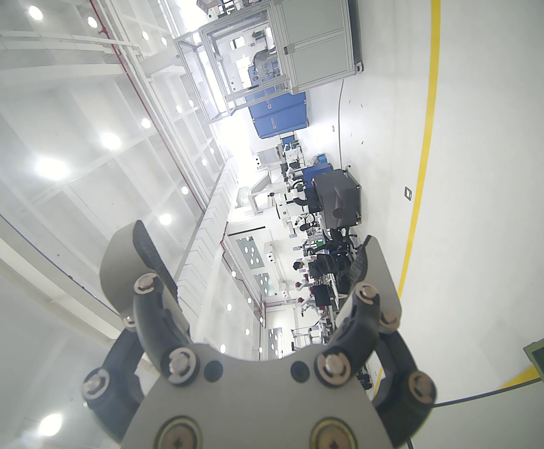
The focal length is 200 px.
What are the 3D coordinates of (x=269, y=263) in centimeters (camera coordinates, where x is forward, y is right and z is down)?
(755.7, 31.2, 136.6)

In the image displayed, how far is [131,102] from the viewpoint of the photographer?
14.829 ft

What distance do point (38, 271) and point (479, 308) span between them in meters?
3.779

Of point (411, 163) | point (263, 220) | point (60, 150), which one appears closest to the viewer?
point (411, 163)

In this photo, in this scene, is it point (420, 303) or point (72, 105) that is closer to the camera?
point (420, 303)

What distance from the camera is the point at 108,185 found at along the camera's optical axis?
12.223 feet

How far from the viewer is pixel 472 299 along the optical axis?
111.4cm

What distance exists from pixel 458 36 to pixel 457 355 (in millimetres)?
1954

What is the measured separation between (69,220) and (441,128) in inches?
180.96

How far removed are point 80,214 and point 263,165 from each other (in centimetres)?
600.4

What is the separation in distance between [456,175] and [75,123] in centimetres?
506.1

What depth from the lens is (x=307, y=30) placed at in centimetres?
174.8

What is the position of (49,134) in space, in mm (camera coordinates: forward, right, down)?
(2782, -3163, -1372)

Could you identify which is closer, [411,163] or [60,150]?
[411,163]

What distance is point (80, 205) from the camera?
3141 millimetres

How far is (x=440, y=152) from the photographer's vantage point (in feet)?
3.880

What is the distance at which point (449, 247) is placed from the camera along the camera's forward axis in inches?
50.18

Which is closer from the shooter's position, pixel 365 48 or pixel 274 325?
pixel 365 48

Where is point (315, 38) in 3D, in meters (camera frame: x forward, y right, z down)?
(1.773, 0.499, -1.730)

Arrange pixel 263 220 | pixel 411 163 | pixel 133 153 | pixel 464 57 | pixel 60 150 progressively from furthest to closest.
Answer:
1. pixel 263 220
2. pixel 133 153
3. pixel 60 150
4. pixel 411 163
5. pixel 464 57

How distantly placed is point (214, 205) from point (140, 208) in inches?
91.30

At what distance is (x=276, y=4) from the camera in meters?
1.631

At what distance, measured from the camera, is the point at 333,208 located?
316.8 centimetres
